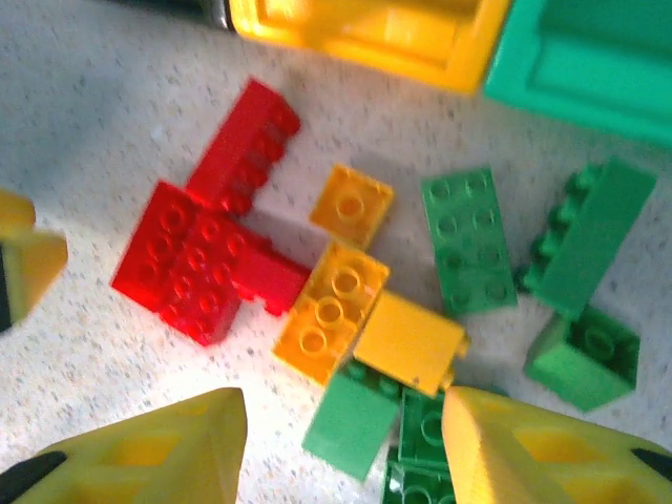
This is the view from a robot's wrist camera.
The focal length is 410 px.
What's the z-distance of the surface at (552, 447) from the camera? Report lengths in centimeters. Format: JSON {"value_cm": 7.1}
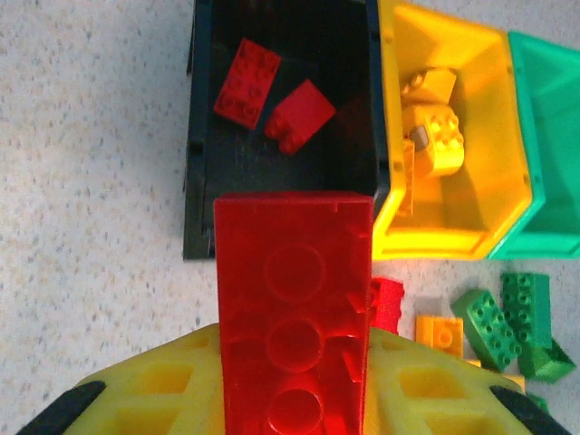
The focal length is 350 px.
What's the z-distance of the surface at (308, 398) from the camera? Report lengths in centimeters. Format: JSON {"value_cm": 7.4}
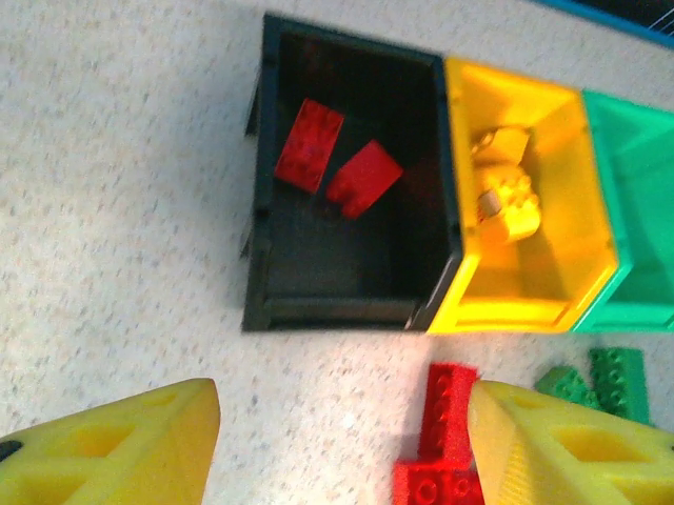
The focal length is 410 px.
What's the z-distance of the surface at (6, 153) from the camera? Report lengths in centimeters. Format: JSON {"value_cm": 24.4}
